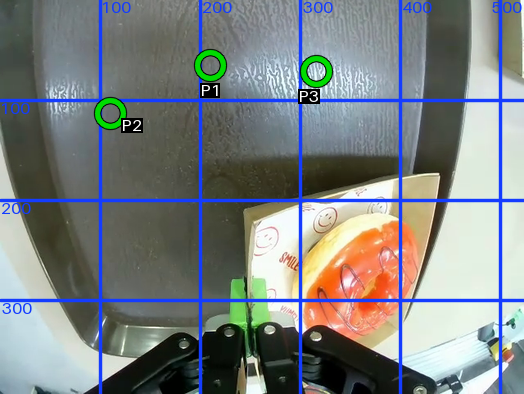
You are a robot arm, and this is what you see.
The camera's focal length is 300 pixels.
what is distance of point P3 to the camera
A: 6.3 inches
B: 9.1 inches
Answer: A
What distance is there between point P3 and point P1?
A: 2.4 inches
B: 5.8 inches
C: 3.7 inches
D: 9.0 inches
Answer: A
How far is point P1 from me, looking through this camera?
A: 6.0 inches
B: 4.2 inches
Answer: A
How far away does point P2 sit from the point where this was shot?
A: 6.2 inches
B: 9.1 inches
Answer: A
